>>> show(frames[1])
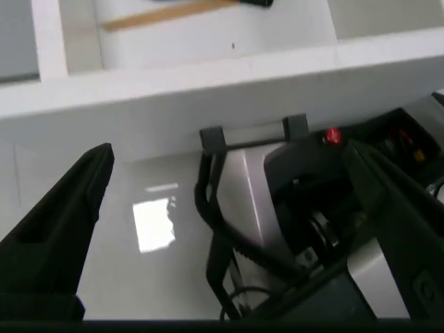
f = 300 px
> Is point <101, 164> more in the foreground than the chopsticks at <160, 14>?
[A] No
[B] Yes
[B]
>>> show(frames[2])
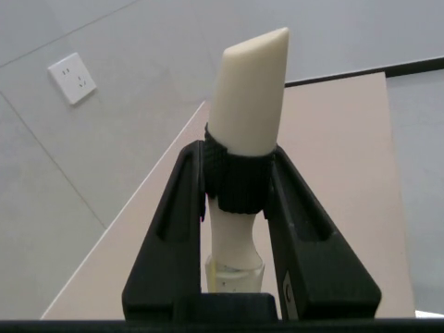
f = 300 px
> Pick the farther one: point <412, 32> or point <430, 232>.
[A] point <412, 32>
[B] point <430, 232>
[A]
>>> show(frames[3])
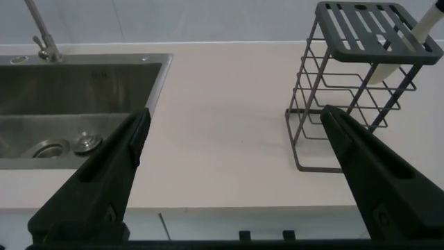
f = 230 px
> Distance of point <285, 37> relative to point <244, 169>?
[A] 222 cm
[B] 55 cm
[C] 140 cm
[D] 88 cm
[B]
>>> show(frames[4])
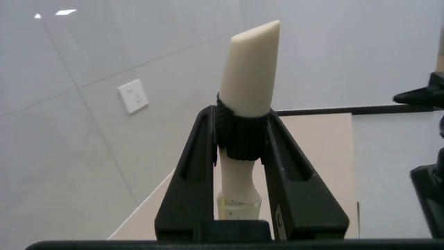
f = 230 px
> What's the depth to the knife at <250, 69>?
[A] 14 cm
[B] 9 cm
[B]
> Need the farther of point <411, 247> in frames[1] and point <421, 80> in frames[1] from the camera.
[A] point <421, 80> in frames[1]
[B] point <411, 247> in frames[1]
[A]
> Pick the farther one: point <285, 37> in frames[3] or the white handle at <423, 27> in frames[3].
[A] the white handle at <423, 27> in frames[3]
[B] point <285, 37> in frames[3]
[B]
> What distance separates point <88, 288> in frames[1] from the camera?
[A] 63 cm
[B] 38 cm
[A]
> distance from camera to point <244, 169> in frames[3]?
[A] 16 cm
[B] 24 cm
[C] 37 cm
[C]
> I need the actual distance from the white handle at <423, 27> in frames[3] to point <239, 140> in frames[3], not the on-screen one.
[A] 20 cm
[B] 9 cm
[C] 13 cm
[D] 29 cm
[D]
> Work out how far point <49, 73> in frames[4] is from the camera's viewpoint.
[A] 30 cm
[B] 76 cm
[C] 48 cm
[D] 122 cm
[C]
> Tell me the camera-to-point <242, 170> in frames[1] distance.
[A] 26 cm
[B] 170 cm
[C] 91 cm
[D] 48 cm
[D]
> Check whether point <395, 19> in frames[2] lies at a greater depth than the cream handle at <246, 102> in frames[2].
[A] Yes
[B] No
[A]
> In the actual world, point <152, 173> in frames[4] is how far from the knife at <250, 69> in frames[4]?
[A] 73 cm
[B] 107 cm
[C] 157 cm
[A]
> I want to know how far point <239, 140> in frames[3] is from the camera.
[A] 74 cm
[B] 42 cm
[B]
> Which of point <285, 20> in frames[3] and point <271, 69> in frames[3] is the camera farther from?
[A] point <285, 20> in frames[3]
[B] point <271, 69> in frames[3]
[A]
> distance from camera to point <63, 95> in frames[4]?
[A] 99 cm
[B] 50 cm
[B]
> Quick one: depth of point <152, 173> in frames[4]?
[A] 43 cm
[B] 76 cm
[B]
